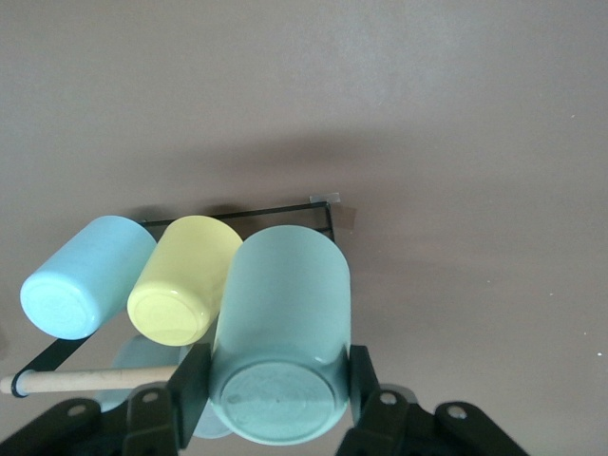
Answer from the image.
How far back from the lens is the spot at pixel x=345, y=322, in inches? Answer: 6.5
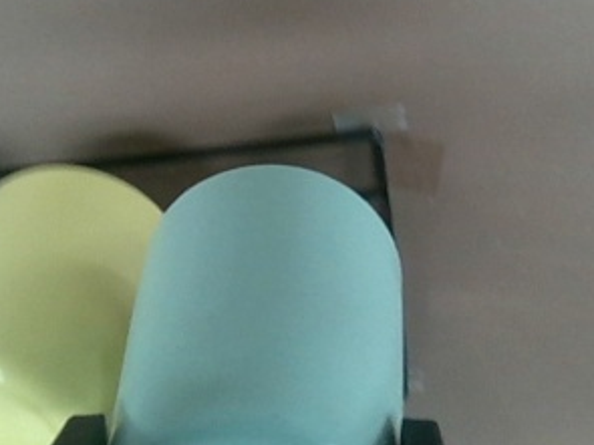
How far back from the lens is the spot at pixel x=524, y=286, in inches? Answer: 14.1
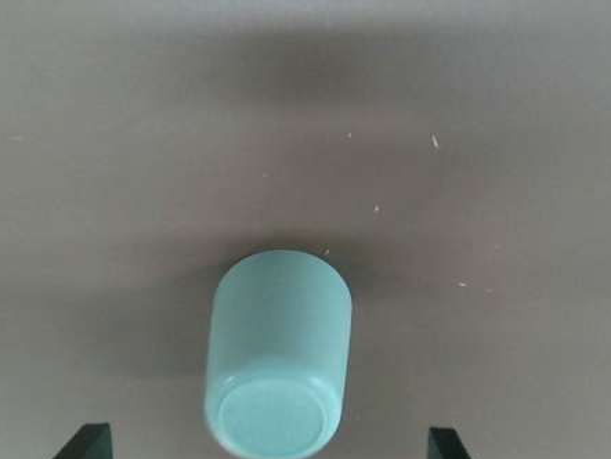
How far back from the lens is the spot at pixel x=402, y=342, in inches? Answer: 11.8
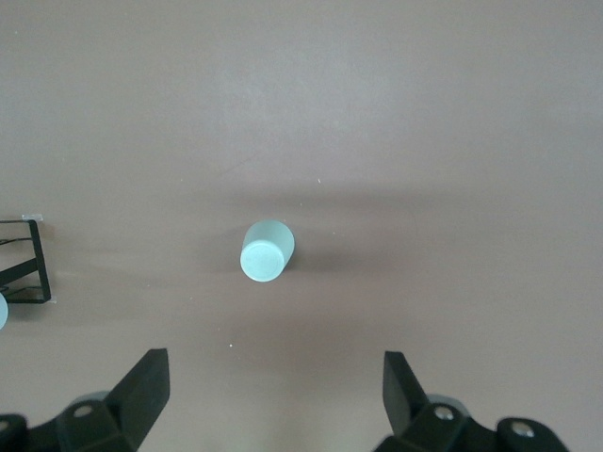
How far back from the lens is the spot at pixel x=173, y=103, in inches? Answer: 19.8
